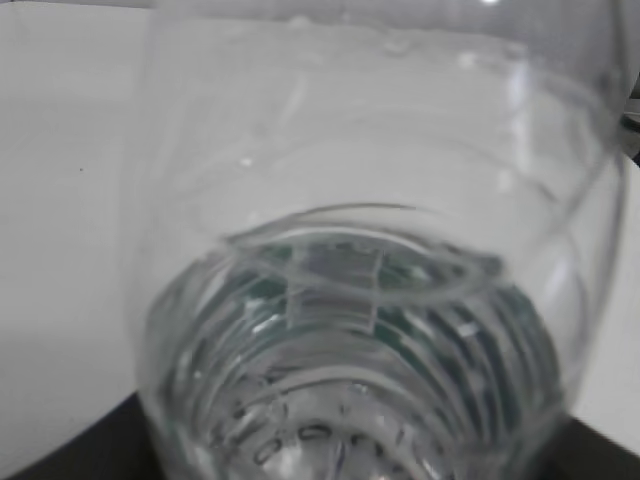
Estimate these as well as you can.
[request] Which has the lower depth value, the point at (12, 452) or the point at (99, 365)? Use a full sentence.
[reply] The point at (12, 452) and the point at (99, 365) differ in depth, and the closer of them is the point at (12, 452).
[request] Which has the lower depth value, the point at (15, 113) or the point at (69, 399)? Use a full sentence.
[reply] The point at (15, 113) and the point at (69, 399) differ in depth, and the closer of them is the point at (69, 399).
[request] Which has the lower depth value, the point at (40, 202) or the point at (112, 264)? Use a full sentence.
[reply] The point at (40, 202) and the point at (112, 264) differ in depth, and the closer of them is the point at (112, 264).
